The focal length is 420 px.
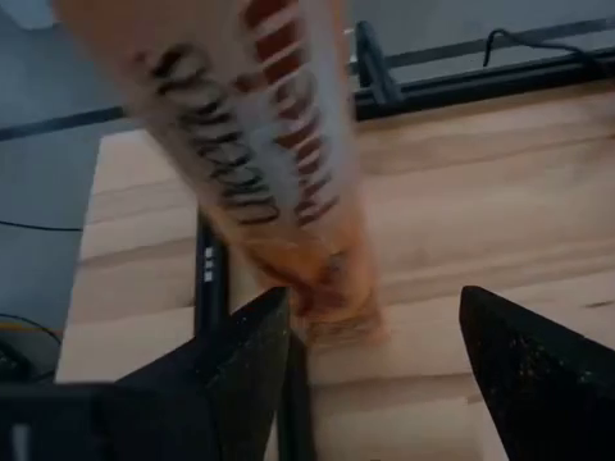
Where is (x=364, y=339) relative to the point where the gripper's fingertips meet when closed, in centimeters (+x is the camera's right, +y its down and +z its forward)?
(1.8, 5.2, 16.3)

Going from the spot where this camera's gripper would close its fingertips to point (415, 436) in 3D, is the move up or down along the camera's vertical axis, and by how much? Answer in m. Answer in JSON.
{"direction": "down", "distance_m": 0.110}

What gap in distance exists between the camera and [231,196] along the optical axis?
0.347ft

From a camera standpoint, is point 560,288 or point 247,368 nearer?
point 247,368

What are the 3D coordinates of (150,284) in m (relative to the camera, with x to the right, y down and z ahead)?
(-0.120, 0.042, 0.330)

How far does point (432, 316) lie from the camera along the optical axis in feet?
0.945

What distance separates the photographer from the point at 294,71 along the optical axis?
0.077 metres

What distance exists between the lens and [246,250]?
13.6 centimetres

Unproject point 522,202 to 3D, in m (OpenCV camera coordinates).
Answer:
(0.171, -0.022, 0.317)

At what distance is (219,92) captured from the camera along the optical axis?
0.250 feet

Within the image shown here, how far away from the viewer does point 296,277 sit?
0.149 meters

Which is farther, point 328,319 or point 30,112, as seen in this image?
point 30,112

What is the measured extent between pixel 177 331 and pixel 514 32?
182.6cm

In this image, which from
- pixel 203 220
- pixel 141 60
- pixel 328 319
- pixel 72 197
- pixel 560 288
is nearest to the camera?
pixel 141 60

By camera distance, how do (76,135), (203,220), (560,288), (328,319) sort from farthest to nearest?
(76,135) → (203,220) → (560,288) → (328,319)

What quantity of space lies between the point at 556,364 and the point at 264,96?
6.9 centimetres

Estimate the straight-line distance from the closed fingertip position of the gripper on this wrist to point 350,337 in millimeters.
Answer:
149

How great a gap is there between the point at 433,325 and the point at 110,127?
1663mm

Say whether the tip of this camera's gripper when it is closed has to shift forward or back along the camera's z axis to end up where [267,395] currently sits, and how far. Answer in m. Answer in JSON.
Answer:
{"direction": "back", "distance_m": 0.022}

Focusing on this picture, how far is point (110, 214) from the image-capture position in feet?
1.235

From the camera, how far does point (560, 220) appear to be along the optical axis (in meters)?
0.304

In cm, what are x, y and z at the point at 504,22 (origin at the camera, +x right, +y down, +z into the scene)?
(81.1, -86.0, 164.5)

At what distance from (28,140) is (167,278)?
1.719 meters

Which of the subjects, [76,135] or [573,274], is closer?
[573,274]

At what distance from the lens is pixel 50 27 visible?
2.055m

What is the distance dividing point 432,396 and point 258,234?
203mm

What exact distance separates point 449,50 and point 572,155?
1485mm
